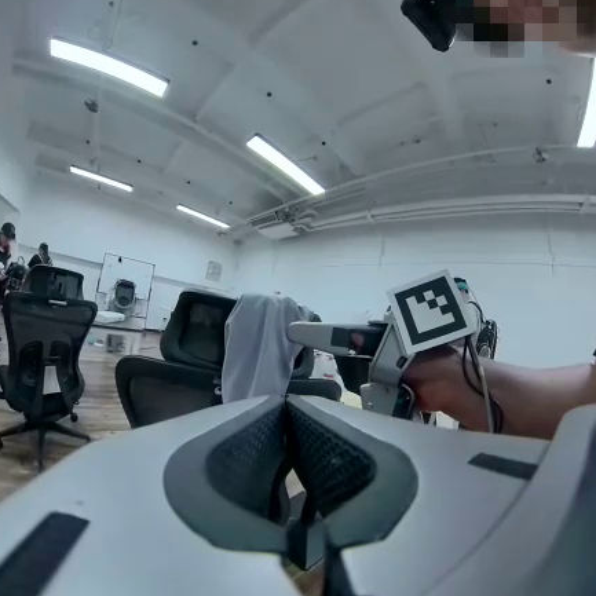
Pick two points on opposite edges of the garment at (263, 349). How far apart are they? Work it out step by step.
Physical size ≈ 10.9 cm
Endpoints: (224, 347), (297, 352)
Apparent size = √((297 − 224)² + (352 − 347)²) = 73 px
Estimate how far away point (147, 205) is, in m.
4.345
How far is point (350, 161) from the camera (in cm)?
293.8
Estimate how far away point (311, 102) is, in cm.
213.4
